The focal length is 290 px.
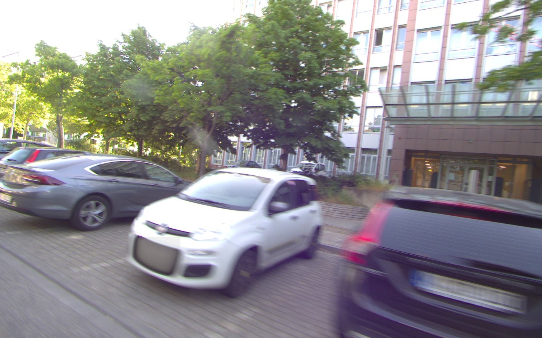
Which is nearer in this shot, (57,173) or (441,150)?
(57,173)

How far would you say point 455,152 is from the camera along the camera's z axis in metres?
17.4

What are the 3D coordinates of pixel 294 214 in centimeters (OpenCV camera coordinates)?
(37, 69, 457)

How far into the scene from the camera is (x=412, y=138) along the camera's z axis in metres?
18.7

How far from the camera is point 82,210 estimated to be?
5.36 m

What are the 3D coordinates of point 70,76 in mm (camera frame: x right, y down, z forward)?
(-13073, -5811, 19358)

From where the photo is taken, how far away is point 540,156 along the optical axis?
607 inches

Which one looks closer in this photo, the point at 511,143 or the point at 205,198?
the point at 205,198

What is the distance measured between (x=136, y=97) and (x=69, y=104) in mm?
5421

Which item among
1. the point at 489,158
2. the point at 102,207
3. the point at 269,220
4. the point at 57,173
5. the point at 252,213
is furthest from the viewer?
the point at 489,158

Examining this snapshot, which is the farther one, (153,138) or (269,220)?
(153,138)

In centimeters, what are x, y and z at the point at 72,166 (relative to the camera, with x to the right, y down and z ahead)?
(-370, -4, 548)

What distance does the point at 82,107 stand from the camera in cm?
1776

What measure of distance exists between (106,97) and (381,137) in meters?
20.8

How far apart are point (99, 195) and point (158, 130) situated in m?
11.5

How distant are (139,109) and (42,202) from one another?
11756 mm

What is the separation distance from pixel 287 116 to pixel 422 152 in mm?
10791

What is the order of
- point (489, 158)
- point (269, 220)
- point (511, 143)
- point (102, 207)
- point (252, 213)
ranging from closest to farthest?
1. point (252, 213)
2. point (269, 220)
3. point (102, 207)
4. point (511, 143)
5. point (489, 158)

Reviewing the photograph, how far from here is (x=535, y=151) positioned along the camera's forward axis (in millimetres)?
15554

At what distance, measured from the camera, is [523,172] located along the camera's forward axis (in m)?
19.3

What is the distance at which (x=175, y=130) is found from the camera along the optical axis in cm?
1743

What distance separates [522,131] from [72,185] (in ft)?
66.5

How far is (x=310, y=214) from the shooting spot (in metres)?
5.07
